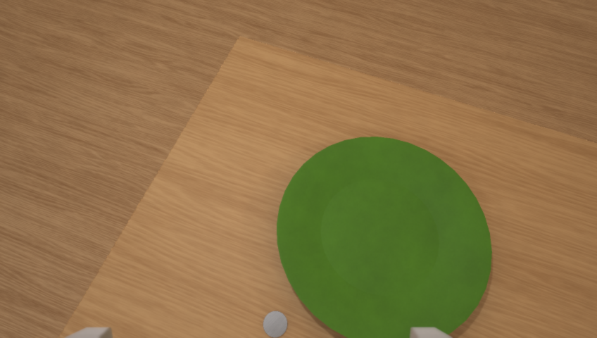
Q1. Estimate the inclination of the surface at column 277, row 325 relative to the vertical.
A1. 90°

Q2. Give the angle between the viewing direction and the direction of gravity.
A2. 26°

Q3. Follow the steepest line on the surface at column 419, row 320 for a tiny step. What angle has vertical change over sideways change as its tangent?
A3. 22°

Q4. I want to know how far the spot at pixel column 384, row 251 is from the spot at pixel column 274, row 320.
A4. 0.142 metres

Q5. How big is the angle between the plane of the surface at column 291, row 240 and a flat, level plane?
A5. 22°

